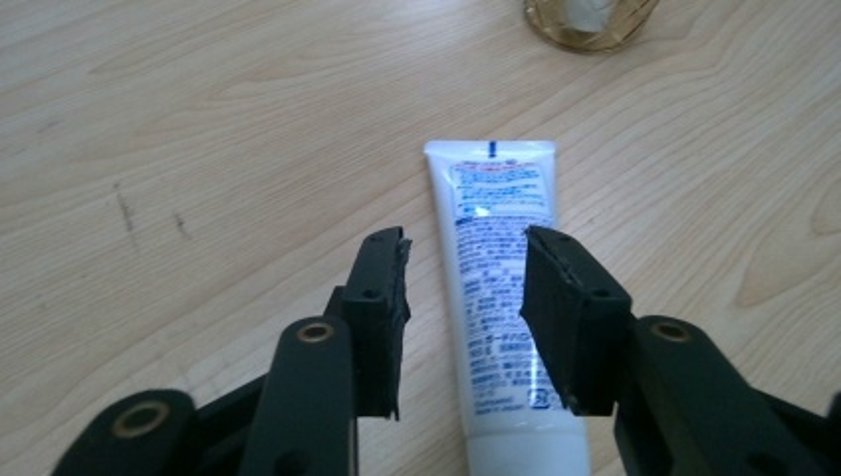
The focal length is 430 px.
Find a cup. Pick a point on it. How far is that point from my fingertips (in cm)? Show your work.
Where the fingertips would meet: pixel (457, 266), depth ≈ 11.4 cm
Cup: pixel (588, 24), depth ≈ 22.9 cm
Forward = object depth - fingertip depth = 22.9 - 11.4 = 11.5 cm
Right of the fingertips ≈ 8.0 cm
Down from the fingertips ≈ -12.2 cm
Straight-line distance = √(forward² + right² + down²) = √(11.5² + 8.0² + (-12.2)²) = 18.6 cm
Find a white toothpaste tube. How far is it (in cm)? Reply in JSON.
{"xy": [492, 175], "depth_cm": 19.4}
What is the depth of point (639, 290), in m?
0.185
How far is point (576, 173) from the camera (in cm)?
20.9
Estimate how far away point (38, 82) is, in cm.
23.7
